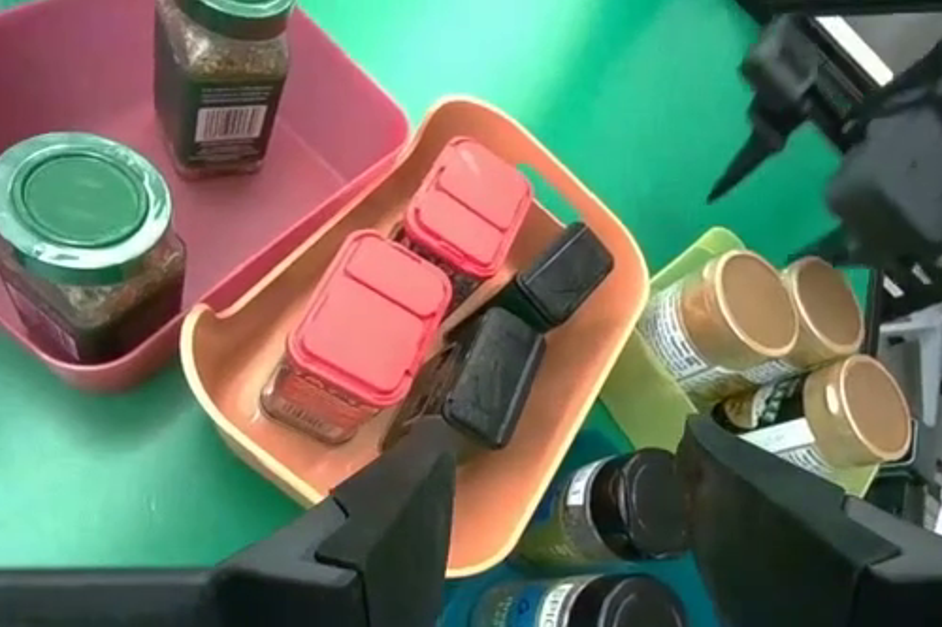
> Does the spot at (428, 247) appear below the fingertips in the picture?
No.
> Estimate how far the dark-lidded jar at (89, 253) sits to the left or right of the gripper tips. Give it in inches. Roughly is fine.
Left: 5 in.
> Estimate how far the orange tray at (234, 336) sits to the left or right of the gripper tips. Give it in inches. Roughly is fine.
Left: 5 in.
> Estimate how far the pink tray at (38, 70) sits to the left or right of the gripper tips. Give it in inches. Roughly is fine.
Left: 8 in.
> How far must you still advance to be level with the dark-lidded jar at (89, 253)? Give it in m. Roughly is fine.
0.07 m.
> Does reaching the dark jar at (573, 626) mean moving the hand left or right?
Right.
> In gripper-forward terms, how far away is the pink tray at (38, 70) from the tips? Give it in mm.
175 mm.
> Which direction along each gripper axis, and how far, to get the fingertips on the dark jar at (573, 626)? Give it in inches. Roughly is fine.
Right: 1 in, down: 4 in, forward: 3 in.
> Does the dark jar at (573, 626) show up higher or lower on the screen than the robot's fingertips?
Lower.
